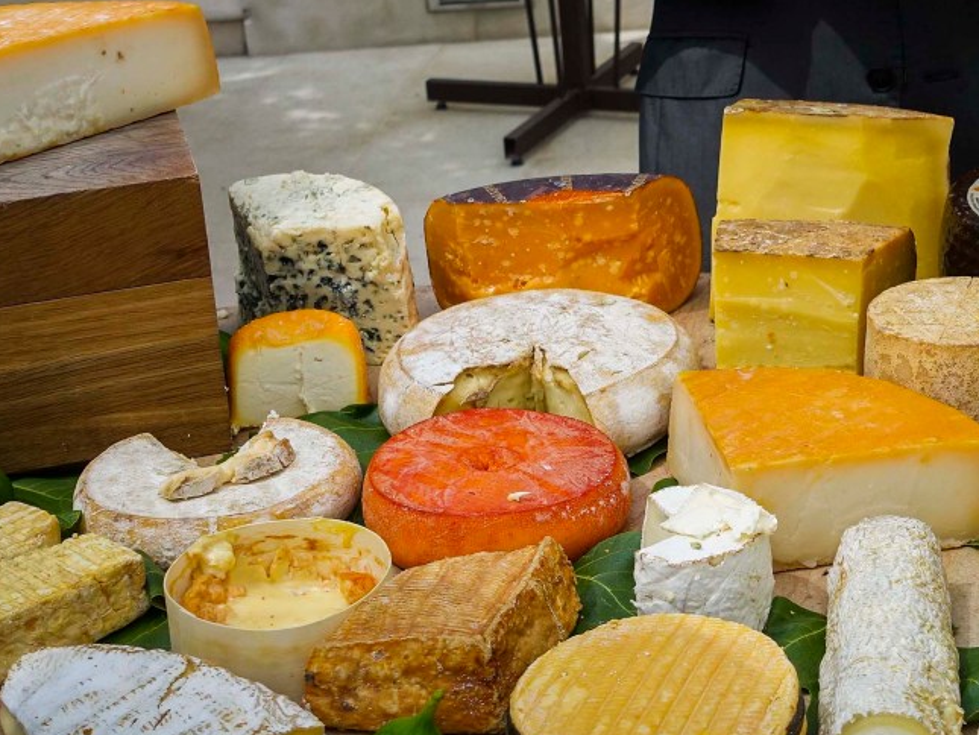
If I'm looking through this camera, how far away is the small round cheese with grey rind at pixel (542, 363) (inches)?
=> 72.0 inches
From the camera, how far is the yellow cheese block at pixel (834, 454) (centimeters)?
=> 167.2 centimeters
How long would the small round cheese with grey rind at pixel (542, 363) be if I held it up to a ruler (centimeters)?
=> 21.0 centimeters
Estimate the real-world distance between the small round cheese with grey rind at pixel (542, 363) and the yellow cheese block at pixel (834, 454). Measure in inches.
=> 9.9 inches
